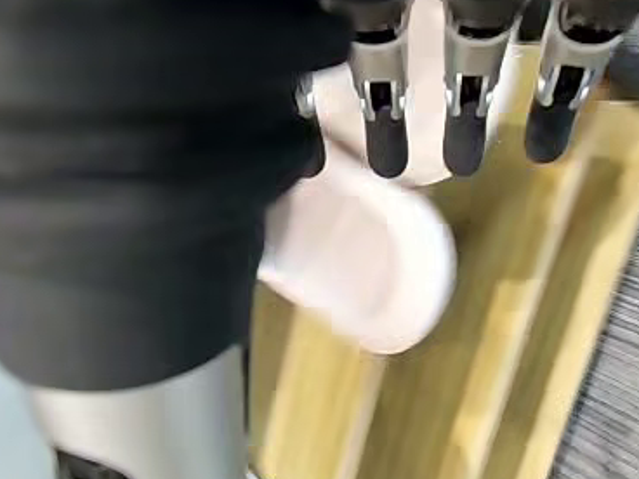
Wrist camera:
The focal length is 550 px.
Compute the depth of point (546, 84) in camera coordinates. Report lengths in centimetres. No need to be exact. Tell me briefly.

The distance between the lens and point (546, 84) is 15 cm.

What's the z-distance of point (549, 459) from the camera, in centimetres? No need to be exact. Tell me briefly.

From the viewpoint of this photo, point (549, 459) is 61 cm away.

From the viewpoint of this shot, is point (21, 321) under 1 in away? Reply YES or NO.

NO

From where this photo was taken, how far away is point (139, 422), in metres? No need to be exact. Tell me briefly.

Looking through the camera, point (139, 422) is about 0.06 m away.

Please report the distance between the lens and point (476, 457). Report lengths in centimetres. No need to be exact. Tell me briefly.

The distance between the lens and point (476, 457) is 47 cm.

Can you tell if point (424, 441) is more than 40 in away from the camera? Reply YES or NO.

NO

